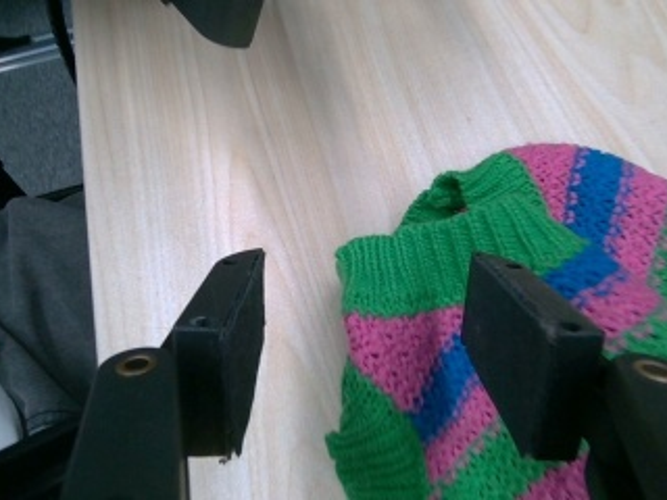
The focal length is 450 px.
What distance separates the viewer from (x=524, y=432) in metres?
0.075

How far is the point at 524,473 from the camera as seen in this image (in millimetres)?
107

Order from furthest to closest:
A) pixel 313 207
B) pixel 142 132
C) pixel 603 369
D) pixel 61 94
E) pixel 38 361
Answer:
pixel 61 94 → pixel 38 361 → pixel 142 132 → pixel 313 207 → pixel 603 369

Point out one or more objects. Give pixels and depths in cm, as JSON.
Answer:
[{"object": "green cuff", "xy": [442, 255], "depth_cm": 13.2}]

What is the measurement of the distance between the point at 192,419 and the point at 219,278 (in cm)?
2.7

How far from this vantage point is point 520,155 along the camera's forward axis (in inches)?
6.34

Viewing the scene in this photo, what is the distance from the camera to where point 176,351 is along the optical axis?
69 mm

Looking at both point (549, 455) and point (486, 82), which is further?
point (486, 82)

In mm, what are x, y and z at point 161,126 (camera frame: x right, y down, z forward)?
(-81, -58, 211)

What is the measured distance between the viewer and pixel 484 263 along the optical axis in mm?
92

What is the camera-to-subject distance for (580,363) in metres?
0.068

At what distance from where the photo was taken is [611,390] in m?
0.065

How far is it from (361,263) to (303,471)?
0.252 feet

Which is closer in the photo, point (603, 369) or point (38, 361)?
point (603, 369)

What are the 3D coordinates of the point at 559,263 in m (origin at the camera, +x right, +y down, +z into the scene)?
(0.060, 0.004, 0.122)

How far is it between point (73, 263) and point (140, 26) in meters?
0.157

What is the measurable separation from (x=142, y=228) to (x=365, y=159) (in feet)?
0.330

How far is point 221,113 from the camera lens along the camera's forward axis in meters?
0.210
